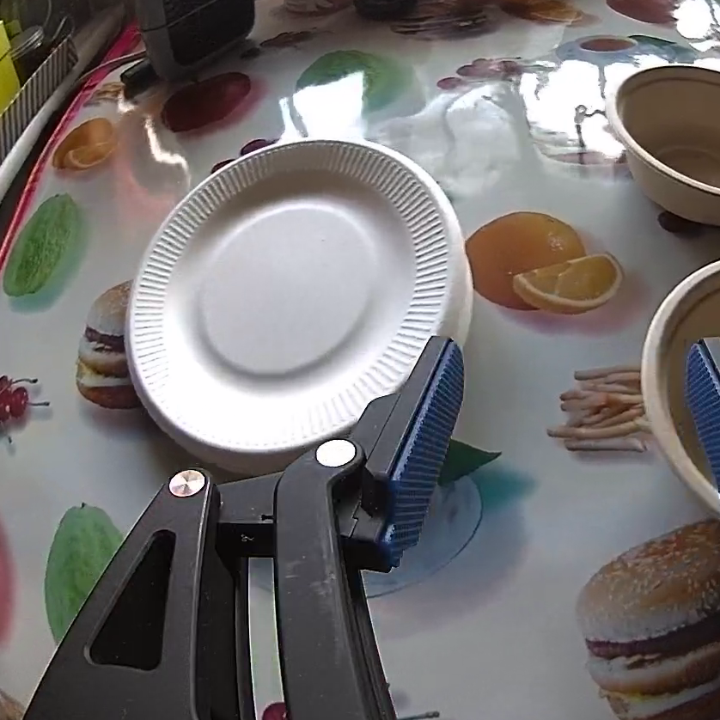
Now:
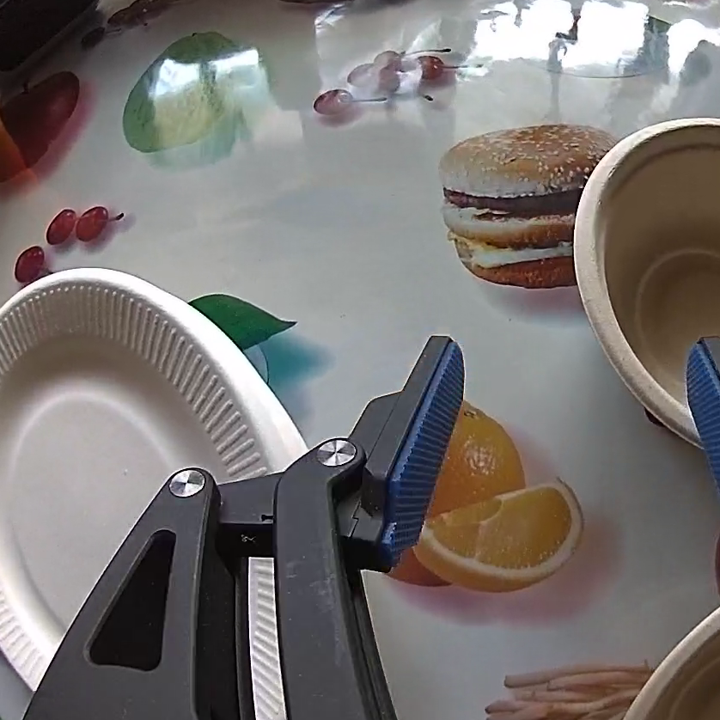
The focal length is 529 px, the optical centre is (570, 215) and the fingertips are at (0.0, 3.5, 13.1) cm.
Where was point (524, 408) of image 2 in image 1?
[584, 219]
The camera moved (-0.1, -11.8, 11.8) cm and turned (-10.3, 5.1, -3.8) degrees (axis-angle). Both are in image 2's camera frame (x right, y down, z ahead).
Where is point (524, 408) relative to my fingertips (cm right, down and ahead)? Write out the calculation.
Match in image 1: (584, 219)
Lens distortion: small
Corrected for the turn = (584, 219) rotated by (10.3, -5.1, 3.8) degrees = (540, 122)
Disparity in y = 122 - 408 = -286 px
Pixels from centre = 122 - 215 = -93 px
Depth = (focal length * move down - pixels from centre * move ahead) / disparity = (529 * (-11.8) - (-93) * 11.8) / (-286) = (-6242.2 - (-1097.4)) / (-286) = -5144.8 / (-286) = 18.0 cm
Right of the camera ~ -1.6 cm
Down from the camera ~ 6.9 cm
Offset = (right, down, depth) - fingertips = (-1.6, 6.9, 18.0) - (0.0, 3.5, 13.1) = (-1.6, 3.4, 4.9) cm
Between the fingers? no
